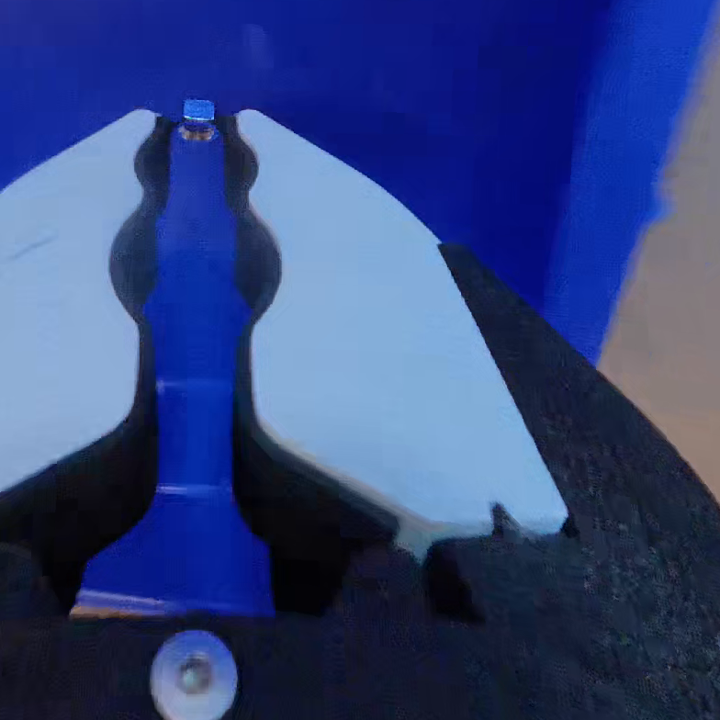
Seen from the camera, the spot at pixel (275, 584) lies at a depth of 17 cm.
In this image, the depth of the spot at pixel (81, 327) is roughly 8 cm.
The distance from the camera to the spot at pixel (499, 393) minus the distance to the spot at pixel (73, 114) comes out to -10 cm.
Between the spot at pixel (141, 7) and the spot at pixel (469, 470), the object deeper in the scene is the spot at pixel (141, 7).
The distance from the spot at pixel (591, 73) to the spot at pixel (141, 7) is 10 cm.
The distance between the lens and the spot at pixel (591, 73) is 13 cm.
